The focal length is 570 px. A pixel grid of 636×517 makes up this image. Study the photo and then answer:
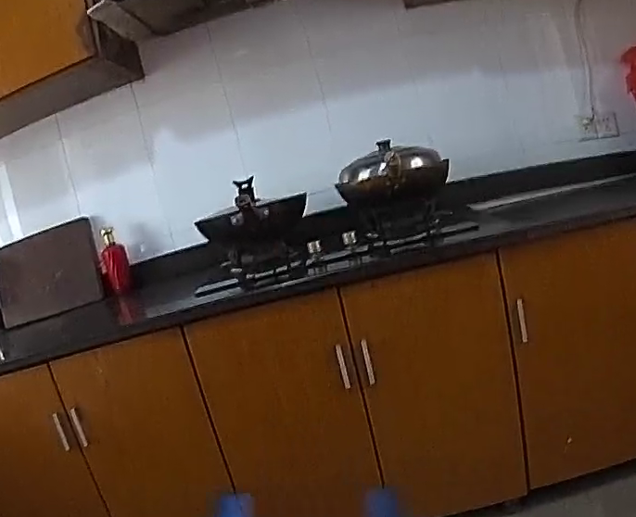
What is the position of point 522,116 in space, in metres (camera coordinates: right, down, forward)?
(0.664, -0.487, 1.771)

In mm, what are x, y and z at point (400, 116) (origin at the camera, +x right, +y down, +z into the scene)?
(259, -460, 1787)

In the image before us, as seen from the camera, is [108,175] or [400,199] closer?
[400,199]

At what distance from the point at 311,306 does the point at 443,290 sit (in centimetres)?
30.4

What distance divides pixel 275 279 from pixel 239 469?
485 mm

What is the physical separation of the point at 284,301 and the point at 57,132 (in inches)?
44.26

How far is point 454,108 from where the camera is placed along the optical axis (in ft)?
5.832

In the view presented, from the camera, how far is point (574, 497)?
53.32 inches

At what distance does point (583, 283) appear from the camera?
50.15 inches

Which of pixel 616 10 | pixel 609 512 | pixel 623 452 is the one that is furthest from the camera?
pixel 616 10

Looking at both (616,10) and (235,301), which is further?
(616,10)

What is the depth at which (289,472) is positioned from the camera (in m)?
1.354

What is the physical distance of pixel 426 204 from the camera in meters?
1.516

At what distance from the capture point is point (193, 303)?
1.336m

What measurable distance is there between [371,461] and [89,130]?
1.398 m

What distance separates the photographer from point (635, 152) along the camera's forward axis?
1.747 metres

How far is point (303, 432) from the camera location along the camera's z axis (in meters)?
1.337

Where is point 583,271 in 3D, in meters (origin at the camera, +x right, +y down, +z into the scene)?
(0.633, 0.013, 1.270)

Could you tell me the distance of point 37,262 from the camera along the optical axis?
5.924 feet

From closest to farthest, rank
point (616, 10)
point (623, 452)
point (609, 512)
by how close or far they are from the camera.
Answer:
point (609, 512) < point (623, 452) < point (616, 10)

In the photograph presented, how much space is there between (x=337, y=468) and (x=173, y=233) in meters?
0.941

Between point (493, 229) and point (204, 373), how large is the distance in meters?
0.765

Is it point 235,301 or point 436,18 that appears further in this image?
point 436,18
